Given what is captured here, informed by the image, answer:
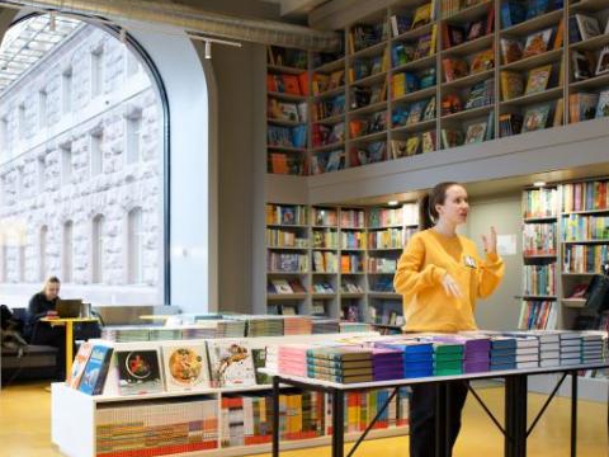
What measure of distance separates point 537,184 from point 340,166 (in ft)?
8.86

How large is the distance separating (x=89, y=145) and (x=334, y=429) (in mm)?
12815

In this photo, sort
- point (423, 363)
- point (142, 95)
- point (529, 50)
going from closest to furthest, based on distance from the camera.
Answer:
point (423, 363), point (529, 50), point (142, 95)

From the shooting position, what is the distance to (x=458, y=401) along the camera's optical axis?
4298 mm

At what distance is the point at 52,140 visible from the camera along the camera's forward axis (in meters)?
17.5

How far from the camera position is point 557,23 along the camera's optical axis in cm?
800

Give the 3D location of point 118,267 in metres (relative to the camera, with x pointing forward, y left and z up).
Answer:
(14.05, 3.23, -0.67)

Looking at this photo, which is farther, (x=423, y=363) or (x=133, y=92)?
(x=133, y=92)

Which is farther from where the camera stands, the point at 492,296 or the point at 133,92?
the point at 133,92

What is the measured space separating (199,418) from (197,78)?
19.2 feet

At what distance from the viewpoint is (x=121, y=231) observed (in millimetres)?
13754

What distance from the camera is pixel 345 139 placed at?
33.2ft

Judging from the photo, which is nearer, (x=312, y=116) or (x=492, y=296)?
(x=492, y=296)

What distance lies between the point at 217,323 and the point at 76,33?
11.4 metres

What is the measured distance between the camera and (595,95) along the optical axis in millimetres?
7734

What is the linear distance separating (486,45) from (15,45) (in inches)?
479

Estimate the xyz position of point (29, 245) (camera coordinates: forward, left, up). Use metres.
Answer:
(19.10, 6.52, -0.40)

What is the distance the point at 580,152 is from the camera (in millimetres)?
7220

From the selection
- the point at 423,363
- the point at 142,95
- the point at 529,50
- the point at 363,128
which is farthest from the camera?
the point at 142,95

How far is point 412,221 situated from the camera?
9.81m

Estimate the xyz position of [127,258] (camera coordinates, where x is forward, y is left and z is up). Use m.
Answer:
(13.67, 2.99, -0.50)

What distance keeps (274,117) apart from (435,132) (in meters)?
2.38

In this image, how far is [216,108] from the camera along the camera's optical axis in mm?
10184
